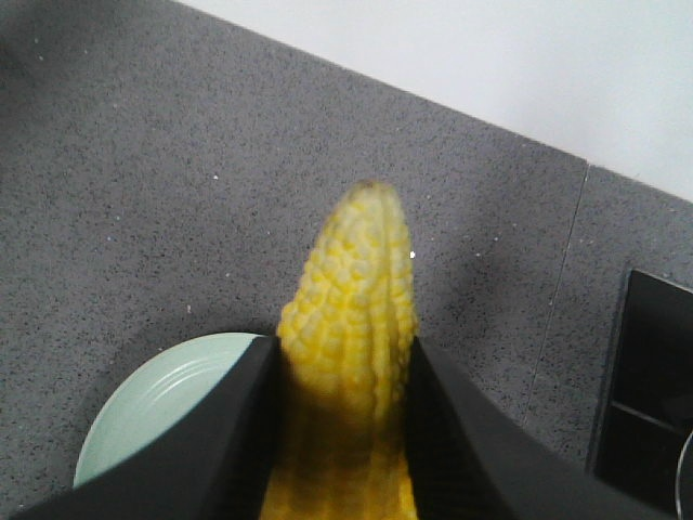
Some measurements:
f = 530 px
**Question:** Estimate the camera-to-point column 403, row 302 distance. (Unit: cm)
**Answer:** 11.0 cm

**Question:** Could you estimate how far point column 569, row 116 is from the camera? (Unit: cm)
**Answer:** 51.0 cm

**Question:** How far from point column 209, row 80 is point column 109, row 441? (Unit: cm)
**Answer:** 35.7 cm

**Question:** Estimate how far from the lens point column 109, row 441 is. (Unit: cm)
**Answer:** 36.7 cm

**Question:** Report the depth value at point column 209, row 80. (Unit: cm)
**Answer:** 55.4 cm

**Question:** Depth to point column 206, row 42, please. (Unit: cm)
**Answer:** 57.9 cm

